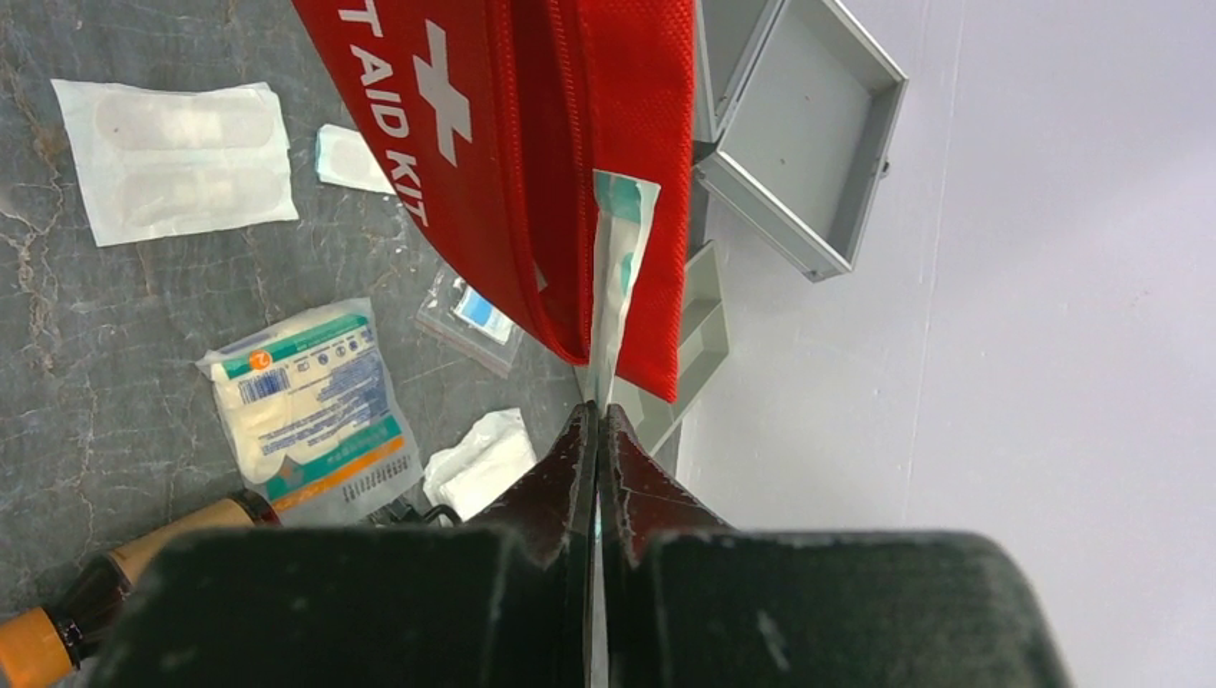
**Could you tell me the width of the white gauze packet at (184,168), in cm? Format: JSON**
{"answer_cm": 6.0}

